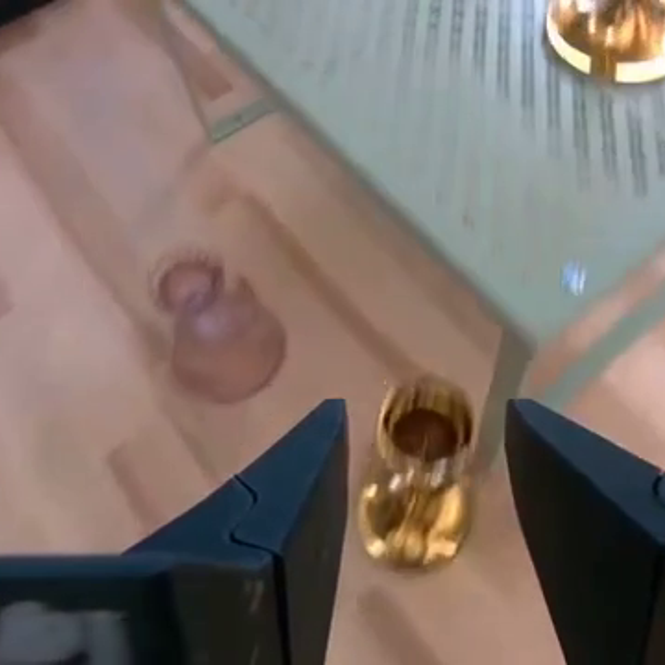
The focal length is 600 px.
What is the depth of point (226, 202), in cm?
43.2
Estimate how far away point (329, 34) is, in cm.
28.6
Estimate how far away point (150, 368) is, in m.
0.377
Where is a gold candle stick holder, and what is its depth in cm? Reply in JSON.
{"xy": [416, 492], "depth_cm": 32.4}
